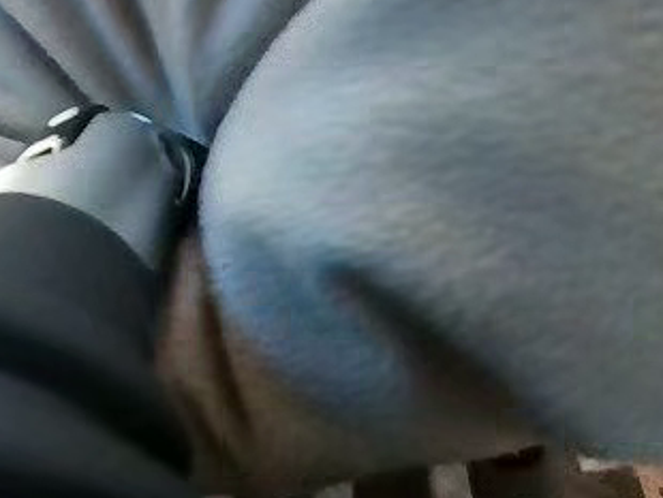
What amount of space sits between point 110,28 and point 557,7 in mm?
64

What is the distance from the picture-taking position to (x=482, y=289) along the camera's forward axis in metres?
0.071

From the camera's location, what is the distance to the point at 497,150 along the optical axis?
0.223 feet

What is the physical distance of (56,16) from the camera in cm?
10.0

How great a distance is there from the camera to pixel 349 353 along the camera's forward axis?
79 mm

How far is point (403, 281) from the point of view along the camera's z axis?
71 millimetres

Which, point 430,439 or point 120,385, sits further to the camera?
point 430,439

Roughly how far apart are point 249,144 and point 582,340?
4.4 centimetres

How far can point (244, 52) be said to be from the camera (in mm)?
88

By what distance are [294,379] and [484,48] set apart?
0.145ft

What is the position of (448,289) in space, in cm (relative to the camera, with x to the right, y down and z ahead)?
(1.2, 0.4, 7.1)

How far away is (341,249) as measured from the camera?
0.072 m

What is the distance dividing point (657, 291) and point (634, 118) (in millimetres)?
17

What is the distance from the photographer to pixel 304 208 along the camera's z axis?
0.242 feet

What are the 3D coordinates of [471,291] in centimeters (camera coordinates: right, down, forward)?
(1.5, 0.4, 7.1)

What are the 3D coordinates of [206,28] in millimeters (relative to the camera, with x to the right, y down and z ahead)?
(-17, -29, 90)

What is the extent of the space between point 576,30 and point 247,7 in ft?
0.133

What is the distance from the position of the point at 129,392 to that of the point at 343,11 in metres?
0.046

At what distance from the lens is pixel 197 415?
87mm

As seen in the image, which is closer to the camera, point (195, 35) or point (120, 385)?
point (120, 385)
